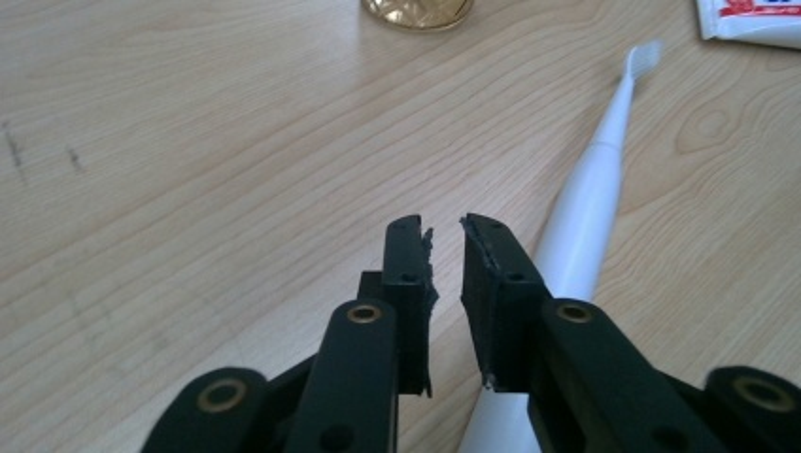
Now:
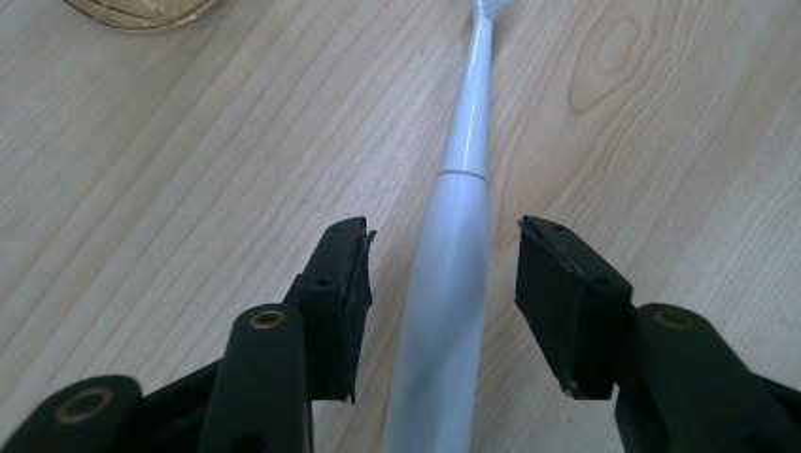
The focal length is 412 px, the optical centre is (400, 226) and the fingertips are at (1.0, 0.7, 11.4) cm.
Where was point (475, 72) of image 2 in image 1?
[618, 104]
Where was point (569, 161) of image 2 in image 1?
[672, 178]
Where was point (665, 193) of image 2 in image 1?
[743, 218]
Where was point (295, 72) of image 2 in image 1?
[492, 76]
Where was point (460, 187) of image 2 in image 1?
[605, 155]
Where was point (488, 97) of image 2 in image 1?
[626, 119]
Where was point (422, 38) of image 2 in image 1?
[580, 83]
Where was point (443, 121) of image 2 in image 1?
[586, 130]
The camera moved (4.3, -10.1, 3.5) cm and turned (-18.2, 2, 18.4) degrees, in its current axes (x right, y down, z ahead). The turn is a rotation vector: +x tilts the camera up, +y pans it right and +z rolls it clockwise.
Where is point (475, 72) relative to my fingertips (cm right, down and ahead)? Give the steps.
In image 1: (618, 104)
Lens distortion: small
Without the rotation = (618, 104) rotated by (18.2, -2, -18.4) degrees = (559, -131)
Parallax in y = -131 - 72 = -203 px
Pixels from centre = -131 - 226 = -357 px
Depth = (focal length * move down - pixels from centre * move ahead) / parallax = (412 * (-10.1) - (-357) * 3.5) / (-203) = (-4161.2 - (-1249.5)) / (-203) = -2911.7 / (-203) = 14.3 cm
Right of the camera = (x - centre x) * depth / focal length = (475 - 400) * 14.3 / 412 = 2.6 cm
Down from the camera = (y - centre y) * depth / focal length = (72 - 226) * 14.3 / 412 = -5.3 cm
Offset = (right, down, depth) - fingertips = (2.6, -5.3, 14.3) - (1.0, 0.7, 11.4) = (1.6, -6.0, 2.9) cm
Between the fingers? no
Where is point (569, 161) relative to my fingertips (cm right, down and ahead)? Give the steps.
In image 1: (672, 178)
Lens distortion: small
Without the rotation = (672, 178) rotated by (18.2, -2, -18.4) degrees = (631, -55)
Parallax in y = -55 - 161 = -216 px
Pixels from centre = -55 - 226 = -281 px
Depth = (focal length * move down - pixels from centre * move ahead) / parallax = (412 * (-10.1) - (-281) * 3.5) / (-216) = (-4161.2 - (-983.5)) / (-216) = -3177.7 / (-216) = 14.7 cm
Right of the camera = (x - centre x) * depth / focal length = (569 - 400) * 14.7 / 412 = 6.0 cm
Down from the camera = (y - centre y) * depth / focal length = (161 - 226) * 14.7 / 412 = -2.3 cm
Offset = (right, down, depth) - fingertips = (6.0, -2.3, 14.7) - (1.0, 0.7, 11.4) = (5.0, -3.0, 3.3) cm
Between the fingers? no
